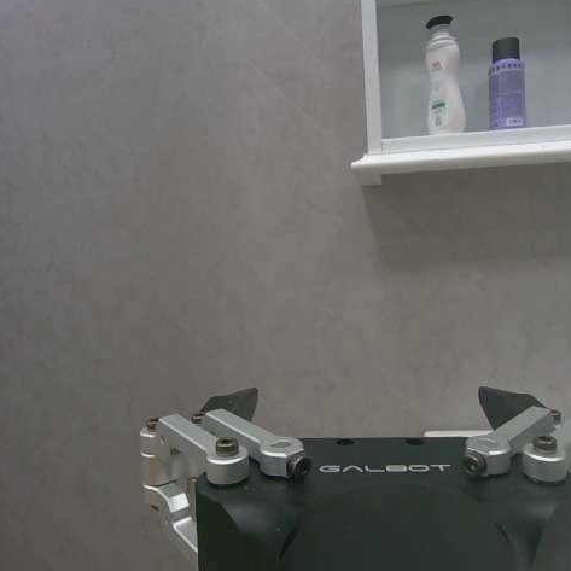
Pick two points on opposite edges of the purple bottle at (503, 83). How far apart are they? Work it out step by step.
True size ≈ 4.2 cm
Opposite edges: (490, 84), (525, 83)
Apparent size = √((525 − 490)² + (84 − 83)²) = 35 px
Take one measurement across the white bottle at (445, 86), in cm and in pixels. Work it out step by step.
True size ≈ 14.3 cm
Opposite edges: (444, 16), (446, 133)
Apparent size = √((446 − 444)² + (133 − 16)²) = 117 px
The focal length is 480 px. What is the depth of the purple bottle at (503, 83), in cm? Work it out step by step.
Depth = focal length × true size ÷ apparent size = 480 × 4.2 ÷ 35 = 57.6 cm
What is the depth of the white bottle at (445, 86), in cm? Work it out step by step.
Depth = focal length × true size ÷ apparent size = 480 × 14.3 ÷ 117 = 58.7 cm
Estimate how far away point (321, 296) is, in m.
0.71
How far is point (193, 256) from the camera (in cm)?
72.6
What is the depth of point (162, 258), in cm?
73.2
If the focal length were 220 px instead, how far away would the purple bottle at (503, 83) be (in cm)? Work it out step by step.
Depth = focal length × true size ÷ apparent size = 220 × 4.2 ÷ 35 = 26.4 cm
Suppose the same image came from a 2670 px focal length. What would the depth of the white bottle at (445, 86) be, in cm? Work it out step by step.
Depth = focal length × true size ÷ apparent size = 2670 × 14.3 ÷ 117 = 326.3 cm
